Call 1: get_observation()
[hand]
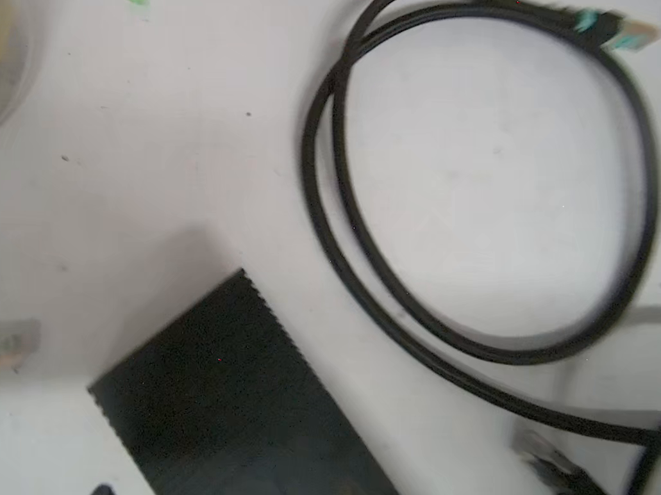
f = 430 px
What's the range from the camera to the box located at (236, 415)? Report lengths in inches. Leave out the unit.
5.6
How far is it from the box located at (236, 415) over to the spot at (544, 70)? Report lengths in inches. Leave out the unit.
9.2
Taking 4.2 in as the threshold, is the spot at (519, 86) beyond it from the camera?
yes
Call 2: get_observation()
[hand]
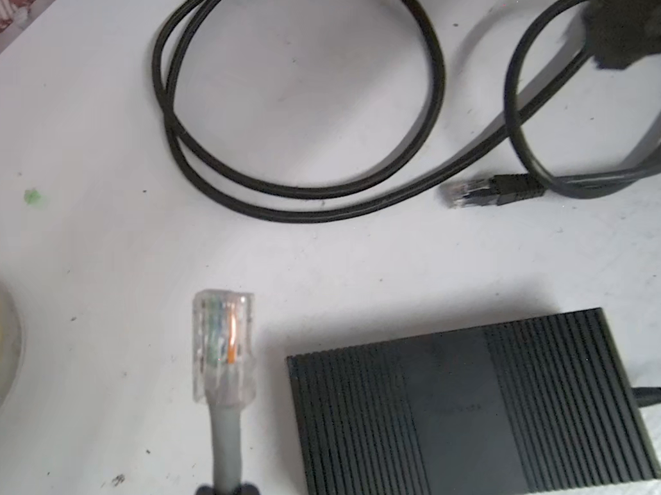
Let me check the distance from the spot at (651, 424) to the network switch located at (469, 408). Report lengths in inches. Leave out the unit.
3.6
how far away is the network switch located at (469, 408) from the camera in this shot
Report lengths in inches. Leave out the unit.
8.1
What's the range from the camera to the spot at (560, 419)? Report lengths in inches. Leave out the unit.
8.2
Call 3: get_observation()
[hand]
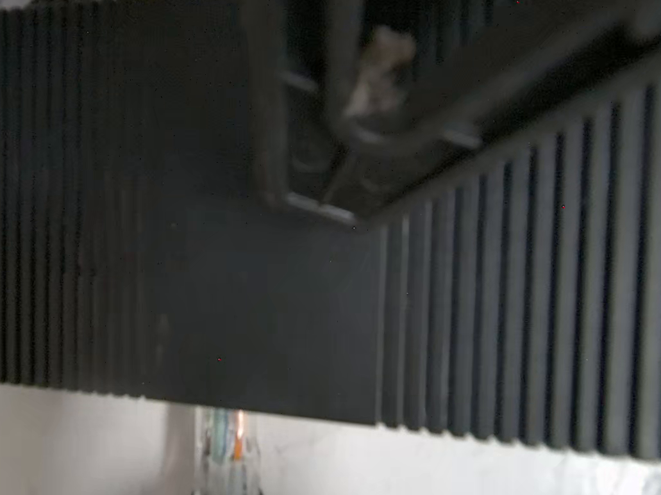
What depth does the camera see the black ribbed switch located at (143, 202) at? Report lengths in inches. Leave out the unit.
2.7
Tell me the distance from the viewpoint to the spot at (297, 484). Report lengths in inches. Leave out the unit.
3.6
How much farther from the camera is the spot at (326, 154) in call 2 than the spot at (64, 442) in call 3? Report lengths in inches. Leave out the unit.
6.7
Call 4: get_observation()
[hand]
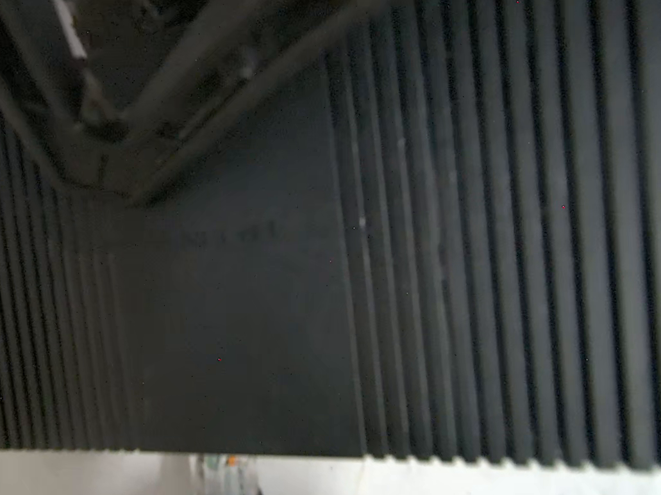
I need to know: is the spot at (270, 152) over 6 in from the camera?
no
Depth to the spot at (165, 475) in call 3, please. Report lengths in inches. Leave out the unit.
3.7
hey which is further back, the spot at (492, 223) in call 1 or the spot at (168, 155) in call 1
spot at (492, 223) in call 1
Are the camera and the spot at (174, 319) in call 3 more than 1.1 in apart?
yes
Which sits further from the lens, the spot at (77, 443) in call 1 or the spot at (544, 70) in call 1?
spot at (544, 70) in call 1
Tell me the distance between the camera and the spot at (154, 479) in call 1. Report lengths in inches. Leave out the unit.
5.0
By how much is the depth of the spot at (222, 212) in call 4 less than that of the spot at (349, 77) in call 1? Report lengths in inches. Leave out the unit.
5.5
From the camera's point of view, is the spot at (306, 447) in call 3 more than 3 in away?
yes
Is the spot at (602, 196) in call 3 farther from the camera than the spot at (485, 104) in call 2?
no
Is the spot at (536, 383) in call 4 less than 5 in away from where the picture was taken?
yes
